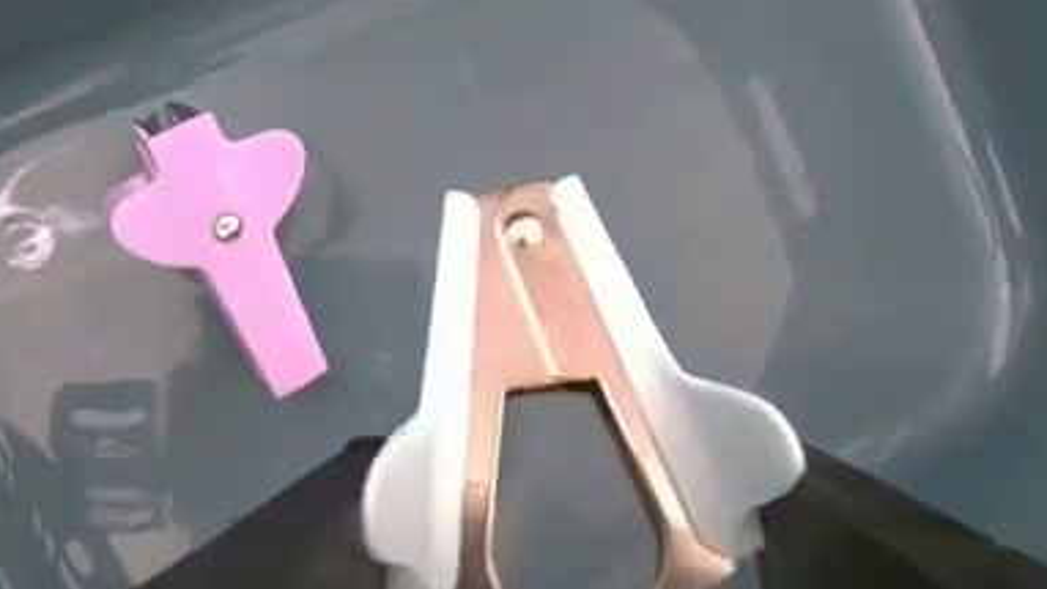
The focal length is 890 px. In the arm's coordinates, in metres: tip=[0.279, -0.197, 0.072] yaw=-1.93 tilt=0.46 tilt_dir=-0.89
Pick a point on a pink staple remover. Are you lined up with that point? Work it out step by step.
Pink staple remover: pixel (234, 234)
Spot straight below the gripper: (580, 474)
Error right in the image ≈ -0.043 m
Error up in the image ≈ 0.034 m
Image right, in the arm's axes = (cos(yaw), sin(yaw)) = (cos(-1.93), sin(-1.93)) = (-0.352, -0.936)
Image up, in the arm's axes = (-sin(yaw), cos(yaw)) = (0.936, -0.352)
Move = error right * image right + error up * image up = -0.043 * (-0.352, -0.936) + 0.034 * (0.936, -0.352) = (0.047, 0.028) m
New position = tip + move = (0.279, -0.197) + (0.047, 0.028) = (0.326, -0.169) m
Distance to move = sqrt(0.047^2 + 0.028^2) = 0.055 m
Lined up (within 0.02 m)? 0.055 >= 0.02, so no
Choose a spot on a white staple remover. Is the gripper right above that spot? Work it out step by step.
White staple remover: pixel (568, 310)
Spot straight below the gripper: (580, 474)
Error right in the image ≈ -0.005 m
Error up in the image ≈ 0.019 m
Image right, in the arm's axes = (cos(yaw), sin(yaw)) = (cos(-1.93), sin(-1.93)) = (-0.352, -0.936)
Image up, in the arm's axes = (-sin(yaw), cos(yaw)) = (0.936, -0.352)
Move = error right * image right + error up * image up = -0.005 * (-0.352, -0.936) + 0.019 * (0.936, -0.352) = (0.020, -0.002) m
New position = tip + move = (0.279, -0.197) + (0.020, -0.002) = (0.299, -0.199) m
Distance to move = sqrt(0.020^2 + (-0.002)^2) = 0.02010 m
Lined up (within 0.02 m)? 0.02010 >= 0.02, so no
